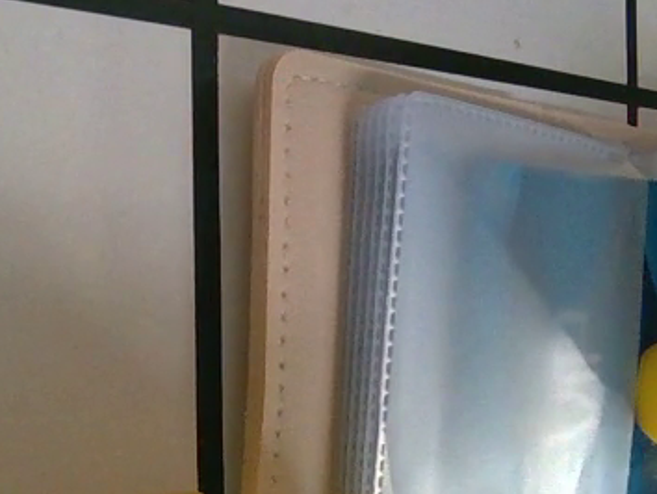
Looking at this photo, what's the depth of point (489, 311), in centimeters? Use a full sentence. The z-distance from the camera to point (489, 311) is 10.7 cm.
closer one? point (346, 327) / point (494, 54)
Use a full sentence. In the depth comparison of point (346, 327) and point (494, 54), the closer one is point (346, 327).
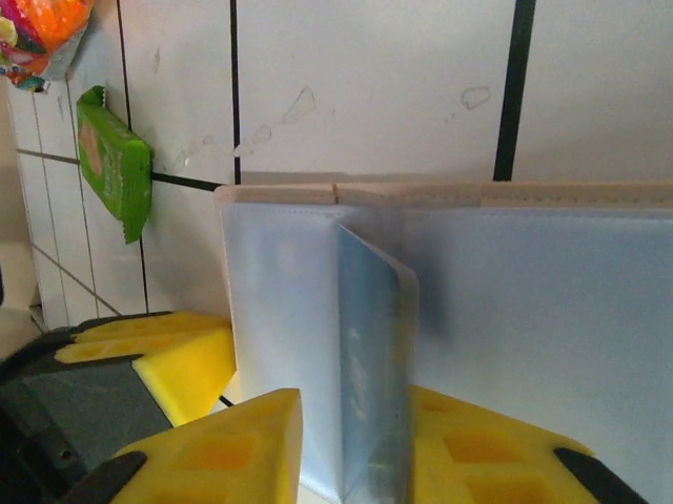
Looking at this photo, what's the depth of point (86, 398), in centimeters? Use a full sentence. The z-distance from the camera to point (86, 398) is 13.4 cm.
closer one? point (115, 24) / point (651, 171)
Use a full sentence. In the depth comparison of point (115, 24) and point (651, 171), the closer one is point (651, 171).
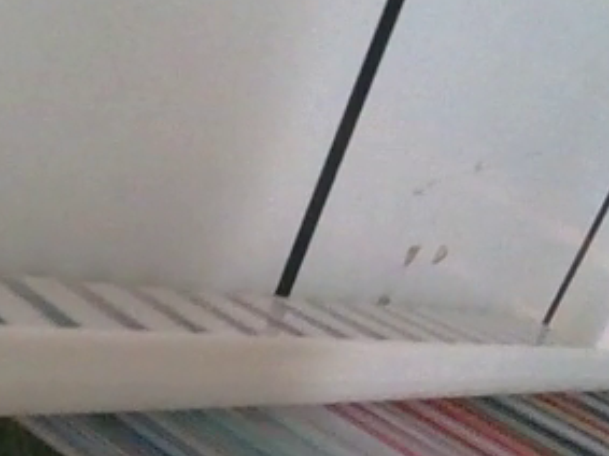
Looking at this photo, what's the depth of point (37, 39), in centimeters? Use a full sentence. The z-distance from the camera to point (37, 39) is 9.7 cm.
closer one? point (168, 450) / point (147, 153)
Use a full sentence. In the depth comparison of point (168, 450) and point (147, 153), the closer one is point (168, 450).
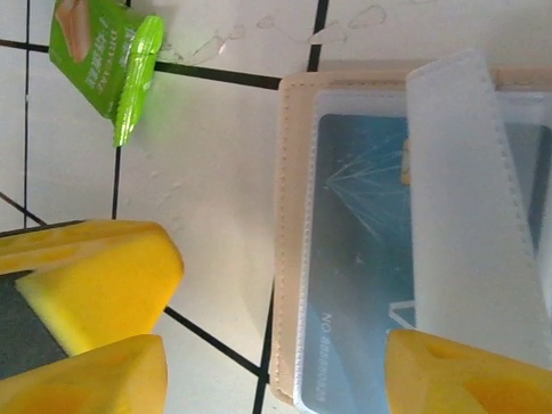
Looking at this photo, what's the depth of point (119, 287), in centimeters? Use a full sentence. The z-distance from the camera to point (119, 287) is 11.2 cm.
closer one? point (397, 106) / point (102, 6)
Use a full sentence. In the depth comparison of point (397, 106) and point (102, 6), the closer one is point (397, 106).
